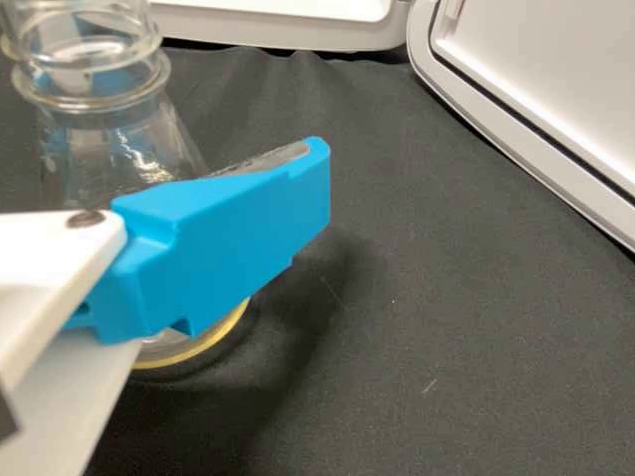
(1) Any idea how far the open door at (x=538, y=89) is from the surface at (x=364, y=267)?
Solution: ~0.147 m
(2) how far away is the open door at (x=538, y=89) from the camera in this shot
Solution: ~0.250 m
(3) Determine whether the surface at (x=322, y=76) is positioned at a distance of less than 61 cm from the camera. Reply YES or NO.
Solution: YES
